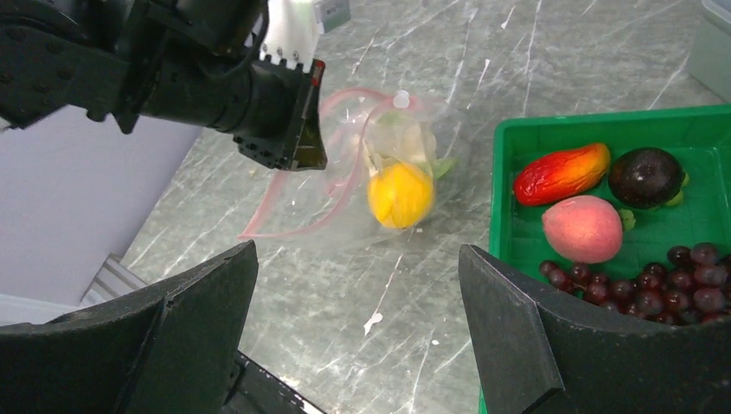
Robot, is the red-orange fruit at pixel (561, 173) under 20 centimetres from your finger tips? No
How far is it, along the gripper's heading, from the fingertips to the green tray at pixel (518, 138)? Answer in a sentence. Moving straight along its axis, the tool tip reaches the level of the green tray at pixel (518, 138) after 11.0 inches.
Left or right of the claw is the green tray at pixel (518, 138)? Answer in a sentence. Horizontally, the green tray at pixel (518, 138) is offset from the gripper to the right.
